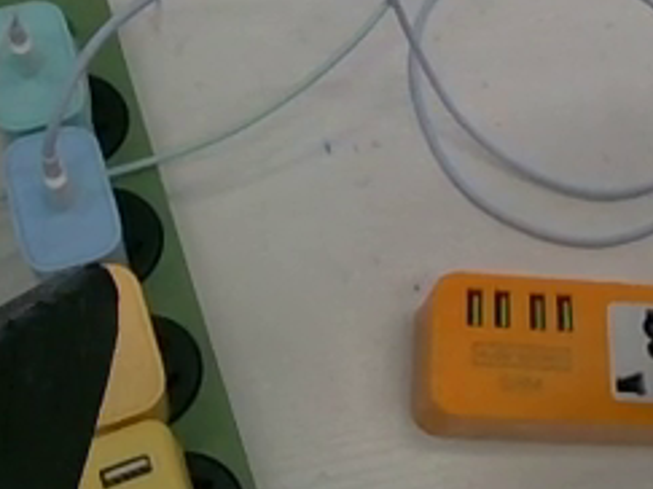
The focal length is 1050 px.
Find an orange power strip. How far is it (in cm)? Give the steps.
Position in the image: (528, 358)
Endpoints: (572, 438), (578, 280)
Apparent size = sqrt((578 - 572)**2 + (438 - 280)**2) = 158 px
Actual size ~ 5.2 cm
Depth = focal length * actual size / apparent size = 1050 * 5.2 / 158 = 34.6 cm
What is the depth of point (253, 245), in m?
0.373
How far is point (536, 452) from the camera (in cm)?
36.0
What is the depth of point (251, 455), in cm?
34.0
